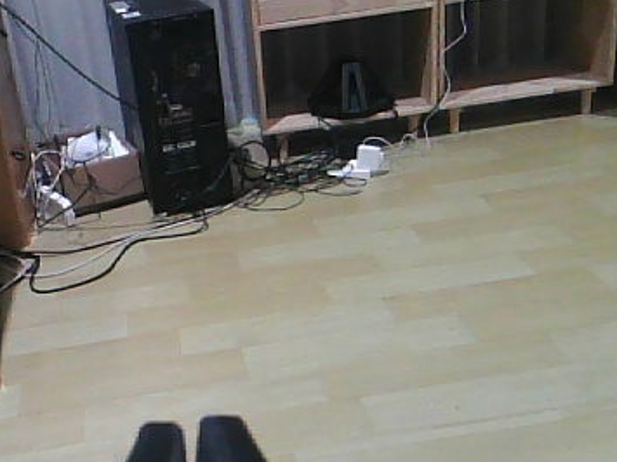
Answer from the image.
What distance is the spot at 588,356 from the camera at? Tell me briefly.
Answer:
From the lens, the spot at 588,356 is about 1627 mm away.
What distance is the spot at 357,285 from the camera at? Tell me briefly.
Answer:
From the lens, the spot at 357,285 is about 1924 mm away.
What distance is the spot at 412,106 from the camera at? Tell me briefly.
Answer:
From the lens, the spot at 412,106 is about 2716 mm away.
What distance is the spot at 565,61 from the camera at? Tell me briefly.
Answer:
From the lens, the spot at 565,61 is about 2885 mm away.
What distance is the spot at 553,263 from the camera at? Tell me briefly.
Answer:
From the lens, the spot at 553,263 is about 1961 mm away.
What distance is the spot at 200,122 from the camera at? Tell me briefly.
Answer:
From the lens, the spot at 200,122 is about 2277 mm away.
